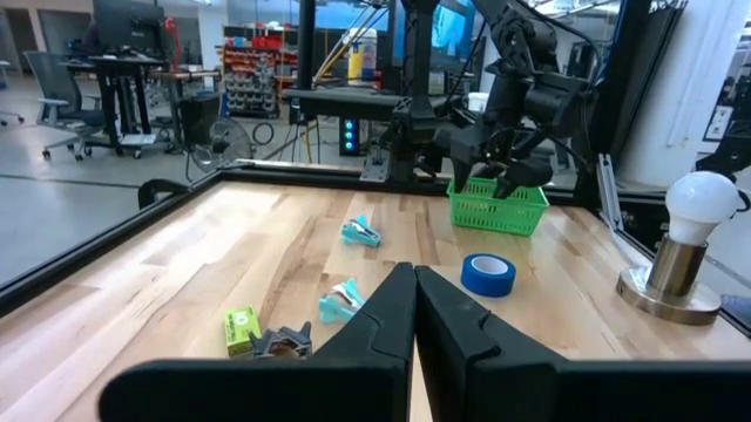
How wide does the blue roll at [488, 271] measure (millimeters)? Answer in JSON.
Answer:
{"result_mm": 56}
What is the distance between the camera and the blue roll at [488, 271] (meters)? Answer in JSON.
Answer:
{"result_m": 0.445}
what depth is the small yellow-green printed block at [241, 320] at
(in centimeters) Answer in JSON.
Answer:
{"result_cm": 35.0}
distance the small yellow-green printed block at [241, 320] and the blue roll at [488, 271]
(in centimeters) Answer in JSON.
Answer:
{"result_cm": 27.5}
